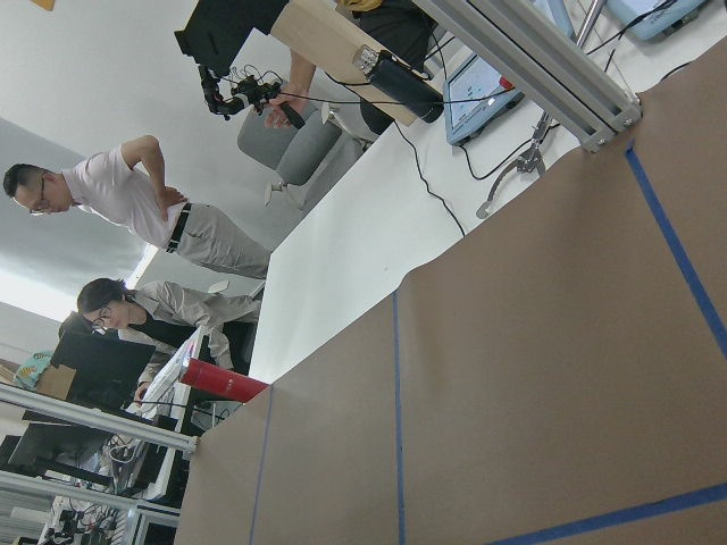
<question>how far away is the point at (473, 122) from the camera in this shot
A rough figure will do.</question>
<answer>100 cm.</answer>
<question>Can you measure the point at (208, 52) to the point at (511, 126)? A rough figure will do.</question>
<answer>69 cm.</answer>
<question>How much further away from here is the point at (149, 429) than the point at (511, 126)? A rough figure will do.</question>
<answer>33 cm.</answer>
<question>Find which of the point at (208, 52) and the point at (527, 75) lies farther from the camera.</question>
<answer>The point at (208, 52).</answer>
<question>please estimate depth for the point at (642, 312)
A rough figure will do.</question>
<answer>48 cm.</answer>
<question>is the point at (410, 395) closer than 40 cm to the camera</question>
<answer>Nope.</answer>
